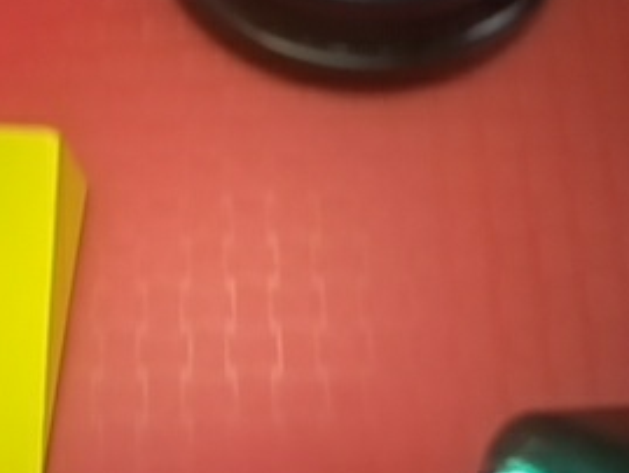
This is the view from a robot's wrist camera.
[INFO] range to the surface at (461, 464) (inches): 5.6
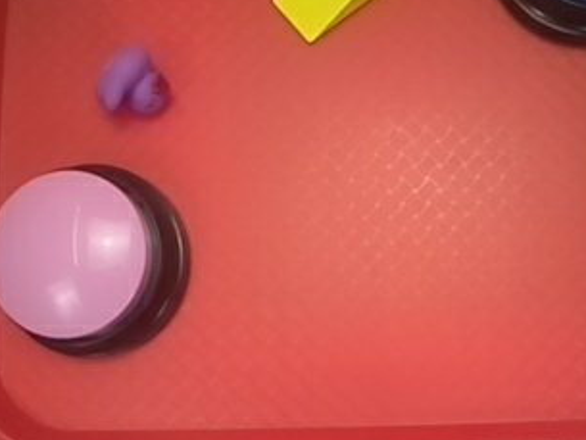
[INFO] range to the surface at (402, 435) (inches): 10.7
